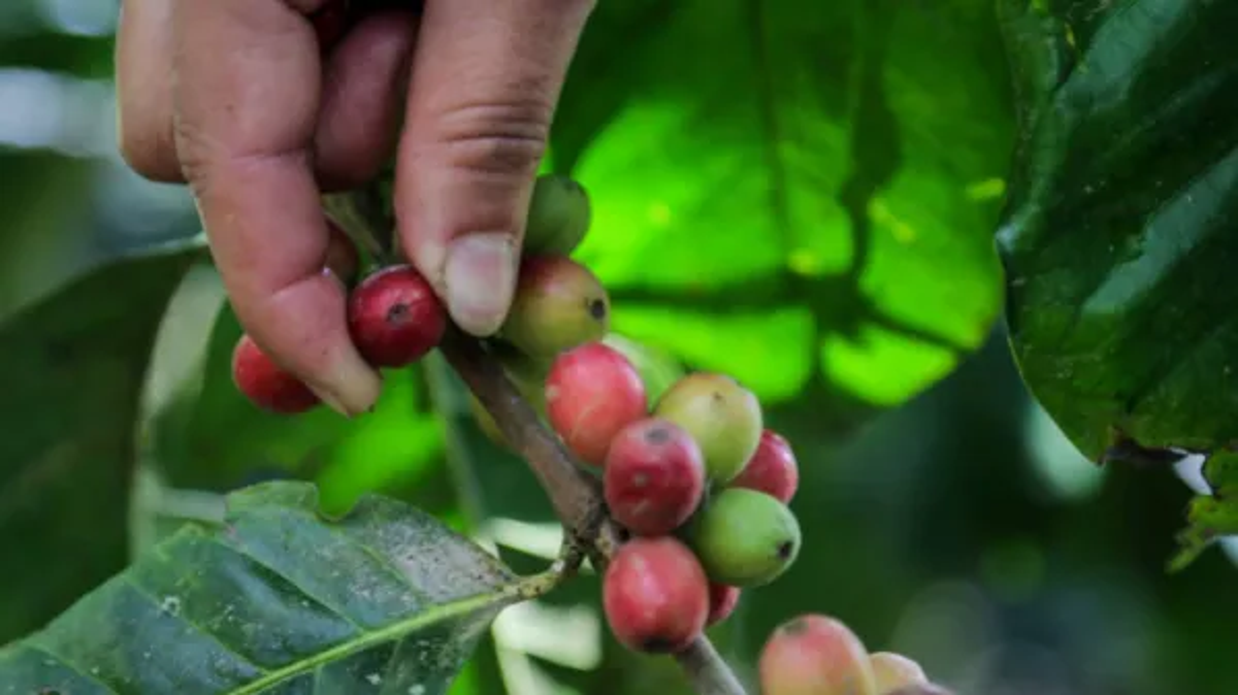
Operator: How far does the ripe coffee cherry near <593, 399> sit from the green coffee cherry near <745, 537>? Use meters.
Robot: roughly 0.027 metres
Operator: How far does the spot at pixel <424, 293> sit from the spot at pixel <599, 363>? Use meters.
Robot: roughly 0.027 metres
Operator: How far does the spot at pixel <574, 405> sit from the spot at pixel <349, 475>? Use meters.
Robot: roughly 0.149 metres
Operator: From this vantage point, how far off is the ripe coffee cherry near <593, 399>? Use meters.
Robot: That's 0.286 metres.
Operator: From where the camera is, is the spot at pixel <599, 363> the more distant one compared to the spot at pixel <349, 475>?
Robot: No
Operator: please estimate depth for the green coffee cherry near <745, 537>
Use meters.
Robot: That's 0.282 metres.
